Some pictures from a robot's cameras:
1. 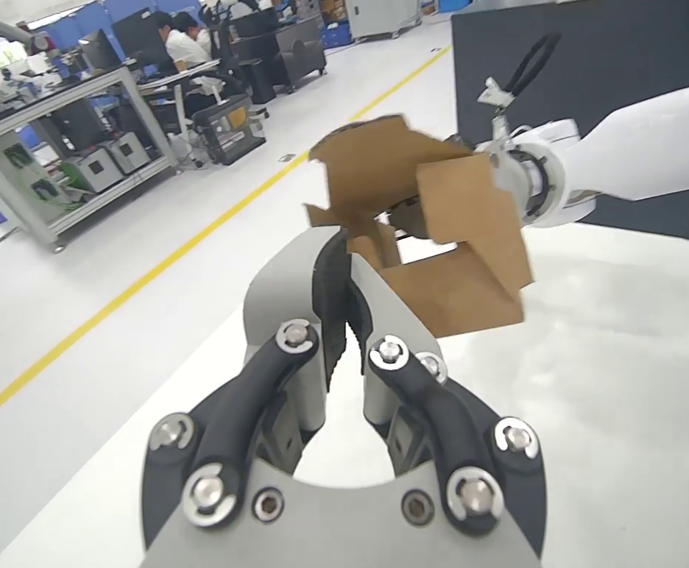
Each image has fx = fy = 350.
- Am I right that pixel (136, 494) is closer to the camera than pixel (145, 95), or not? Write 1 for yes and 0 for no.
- 1
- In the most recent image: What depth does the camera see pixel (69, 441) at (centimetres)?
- 130 cm.
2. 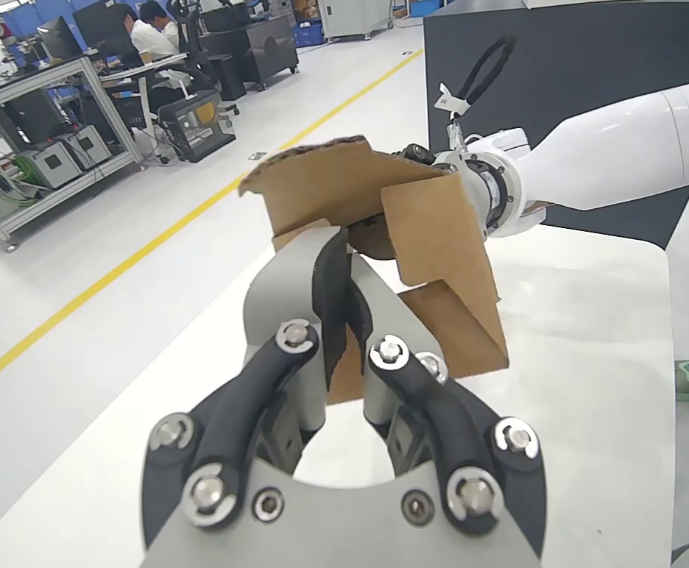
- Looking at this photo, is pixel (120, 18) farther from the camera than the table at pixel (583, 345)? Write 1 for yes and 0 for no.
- 1
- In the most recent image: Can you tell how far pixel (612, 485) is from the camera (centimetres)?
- About 31 cm.
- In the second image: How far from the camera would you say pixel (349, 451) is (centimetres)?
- Pixel (349, 451) sits about 38 cm away.
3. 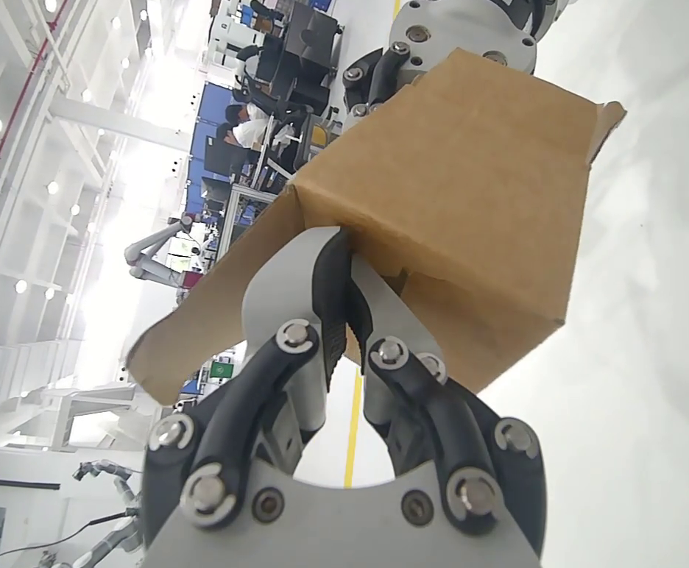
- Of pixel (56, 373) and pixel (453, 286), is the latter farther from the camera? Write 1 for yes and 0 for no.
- 0
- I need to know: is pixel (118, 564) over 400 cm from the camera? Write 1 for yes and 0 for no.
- 1
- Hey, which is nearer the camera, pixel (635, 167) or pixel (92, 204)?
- I'd say pixel (635, 167).
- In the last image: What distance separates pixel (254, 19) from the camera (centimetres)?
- 410 cm, roughly.
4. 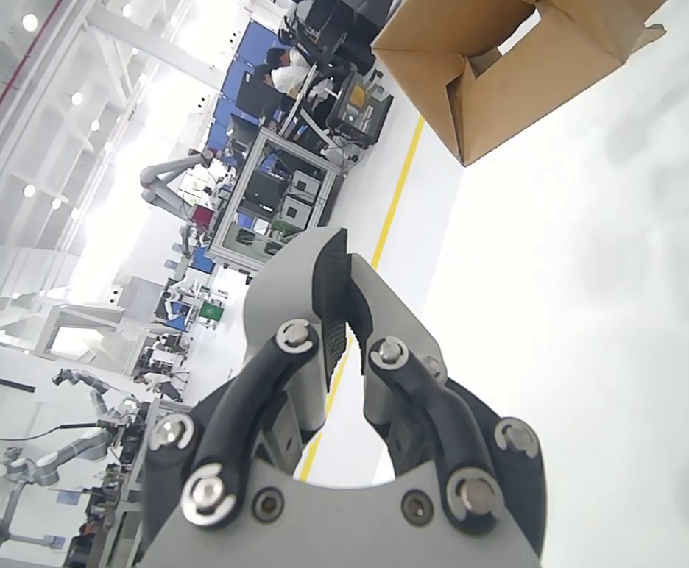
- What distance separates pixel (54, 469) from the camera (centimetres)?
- Approximately 268 cm.
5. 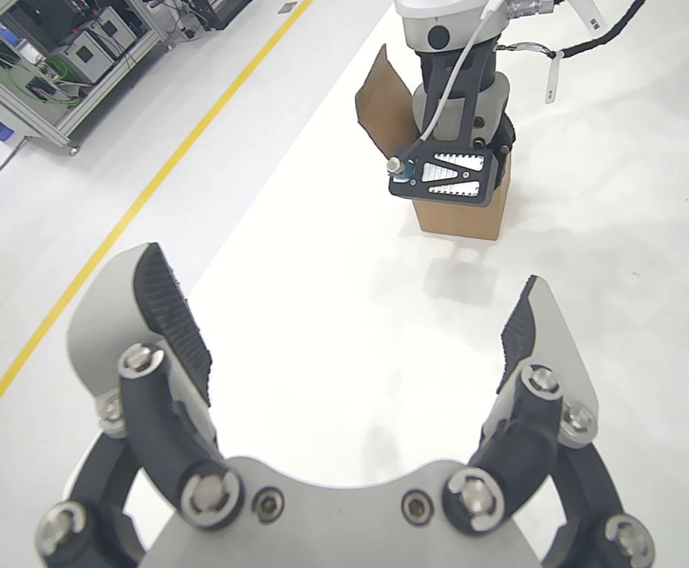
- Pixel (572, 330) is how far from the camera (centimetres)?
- Approximately 31 cm.
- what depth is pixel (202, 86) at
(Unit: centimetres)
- Maybe 211 cm.
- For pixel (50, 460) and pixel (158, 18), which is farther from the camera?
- Pixel (158, 18) is deeper.
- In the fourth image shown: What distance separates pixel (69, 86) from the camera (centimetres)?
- Pixel (69, 86) sits about 648 cm away.
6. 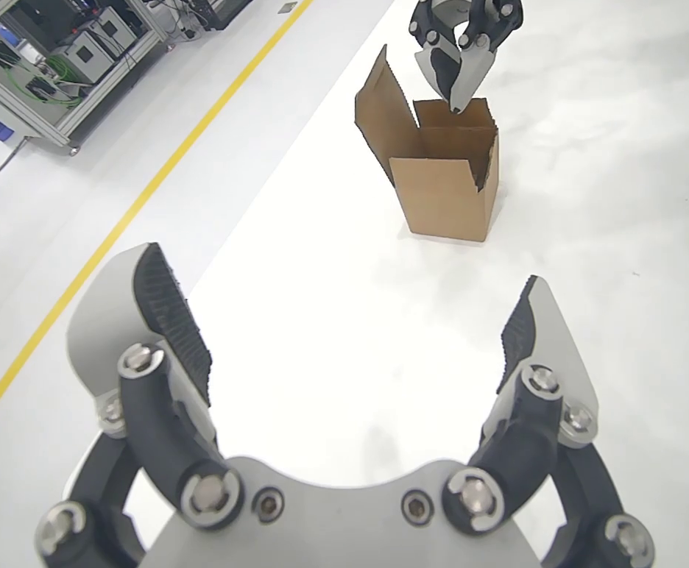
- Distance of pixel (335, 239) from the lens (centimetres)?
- Depth: 44 cm.
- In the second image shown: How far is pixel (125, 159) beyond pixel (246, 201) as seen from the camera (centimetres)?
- Just about 53 cm.
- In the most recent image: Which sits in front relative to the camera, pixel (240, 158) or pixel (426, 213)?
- Should be pixel (426, 213).
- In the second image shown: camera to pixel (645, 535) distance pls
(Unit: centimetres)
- That's 28 cm.
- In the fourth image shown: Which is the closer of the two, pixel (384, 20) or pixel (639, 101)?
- Pixel (639, 101), it seems.
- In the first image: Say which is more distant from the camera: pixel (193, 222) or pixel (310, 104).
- Probably pixel (310, 104).
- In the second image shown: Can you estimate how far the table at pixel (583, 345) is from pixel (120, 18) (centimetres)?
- Looks like 321 cm.
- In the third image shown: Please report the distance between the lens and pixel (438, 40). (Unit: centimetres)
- I'd estimate 16 cm.
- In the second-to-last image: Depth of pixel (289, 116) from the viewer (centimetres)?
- Its depth is about 166 cm.
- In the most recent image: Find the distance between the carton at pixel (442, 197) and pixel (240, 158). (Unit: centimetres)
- I'd say 154 cm.
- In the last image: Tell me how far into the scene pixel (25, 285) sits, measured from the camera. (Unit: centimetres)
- Depth: 187 cm.
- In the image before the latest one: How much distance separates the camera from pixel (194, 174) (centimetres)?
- 173 cm.
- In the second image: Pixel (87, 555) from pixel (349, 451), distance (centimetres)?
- It comes to 29 cm.
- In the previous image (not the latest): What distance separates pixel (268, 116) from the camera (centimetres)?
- 173 cm from the camera.
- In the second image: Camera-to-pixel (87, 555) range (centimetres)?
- That's 35 cm.
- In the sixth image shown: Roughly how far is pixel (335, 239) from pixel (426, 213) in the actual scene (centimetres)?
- Estimated: 13 cm.
